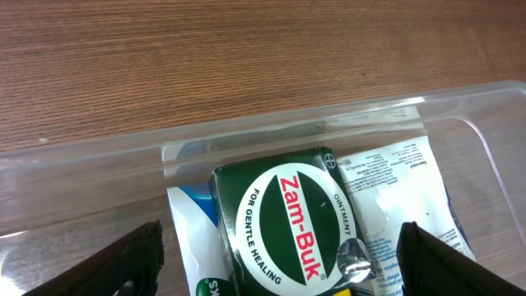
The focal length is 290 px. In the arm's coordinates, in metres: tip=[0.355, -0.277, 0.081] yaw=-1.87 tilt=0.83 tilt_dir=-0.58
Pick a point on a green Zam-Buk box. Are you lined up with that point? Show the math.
Green Zam-Buk box: at (293, 236)
Spot straight below the gripper: (259, 236)
Gap right in the picture ≈ 0.015 m
Gap up in the picture ≈ 0.000 m
Picture right, in the arm's axes = (cos(yaw), sin(yaw)) = (cos(-1.87), sin(-1.87)) = (-0.295, -0.956)
Picture up, in the arm's axes = (-sin(yaw), cos(yaw)) = (0.956, -0.295)
Move = gap right · picture right + gap up · picture up = 0.015 · (-0.295, -0.956) + 0.000 · (0.956, -0.295) = (-0.004, -0.014) m
Goal = tip + move = (0.355, -0.277) + (-0.004, -0.014) = (0.351, -0.291) m
Distance to move = √((-0.004)² + (-0.014)²) = 0.015 m
Lined up (within 0.02 m)? 0.015 < 0.02, so yes
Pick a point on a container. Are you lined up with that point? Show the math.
Container: at (79, 191)
Spot straight below the gripper: (259, 236)
Gap right in the picture ≈ -0.090 m
Gap up in the picture ≈ 0.023 m
Picture right, in the arm's axes = (cos(yaw), sin(yaw)) = (cos(-1.87), sin(-1.87)) = (-0.295, -0.956)
Picture up, in the arm's axes = (-sin(yaw), cos(yaw)) = (0.956, -0.295)
Move = gap right · picture right + gap up · picture up = -0.090 · (-0.295, -0.956) + 0.023 · (0.956, -0.295) = (0.049, 0.079) m
Goal = tip + move = (0.355, -0.277) + (0.049, 0.079) = (0.404, -0.198) m
Distance to move = √(0.049² + 0.079²) = 0.093 m
Lined up (within 0.02 m)? 0.093 ≥ 0.02, so no
